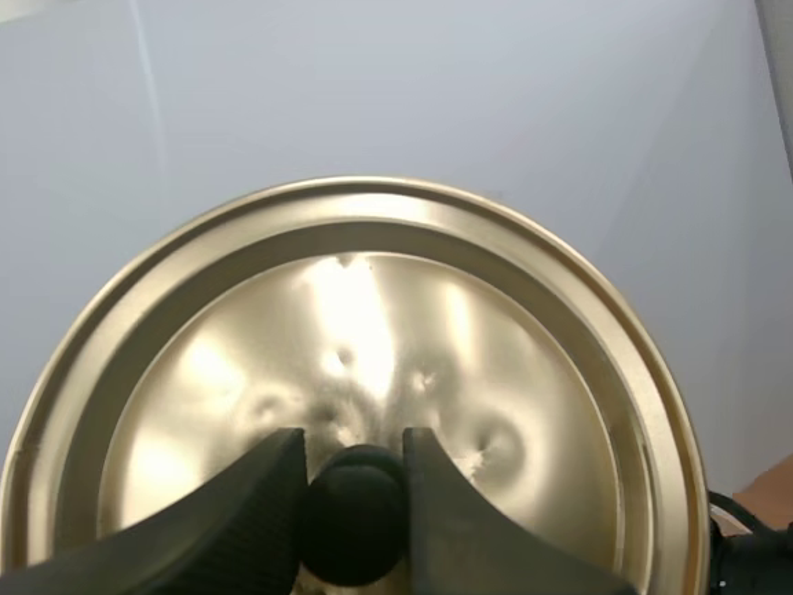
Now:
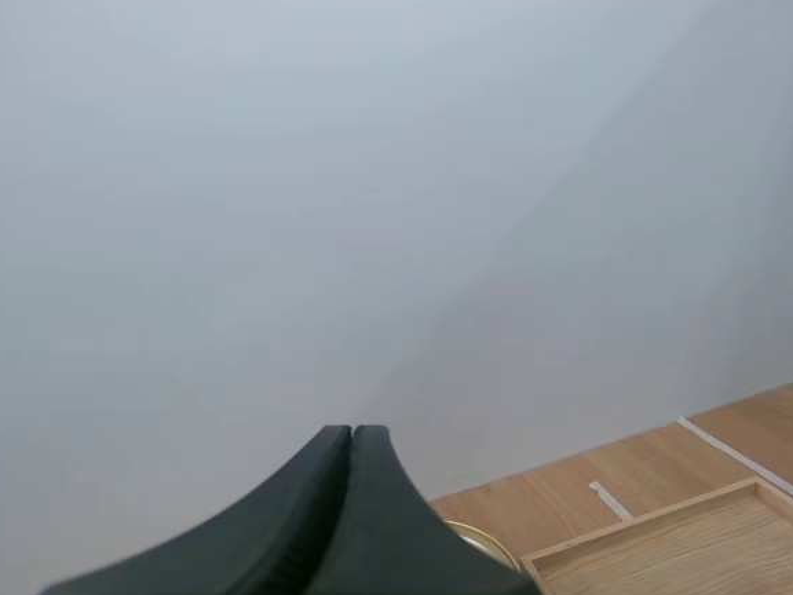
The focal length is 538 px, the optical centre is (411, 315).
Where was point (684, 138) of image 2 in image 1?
[660, 265]
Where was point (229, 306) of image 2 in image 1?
hidden
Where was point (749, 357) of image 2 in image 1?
[767, 428]
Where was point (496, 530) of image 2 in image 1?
out of view
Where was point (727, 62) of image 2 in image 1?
[680, 191]
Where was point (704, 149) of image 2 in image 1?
[679, 269]
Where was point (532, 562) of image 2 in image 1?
out of view
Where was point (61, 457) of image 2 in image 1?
out of view
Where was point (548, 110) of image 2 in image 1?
hidden
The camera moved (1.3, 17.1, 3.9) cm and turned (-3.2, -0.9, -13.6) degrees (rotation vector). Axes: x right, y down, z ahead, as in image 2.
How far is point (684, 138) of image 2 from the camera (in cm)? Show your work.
In image 1: (660, 265)
Lens distortion: small
Corrected for the turn = (660, 265) rotated by (3.2, 0.9, 13.6) degrees = (680, 296)
Parallax in y = 296 - 138 = 158 px
Pixels from centre = 296 - 315 = -19 px
Depth = (focal length · move down - pixels from centre · move ahead) / parallax = (538 · 17.1 - (-19) · 3.9) / 158 = (9199.8 - (-74.1)) / 158 = 9273.9 / 158 = 58.7 cm
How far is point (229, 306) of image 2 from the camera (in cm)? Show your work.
In image 1: hidden, so can't triangulate
Depth ≈ 50.6 cm
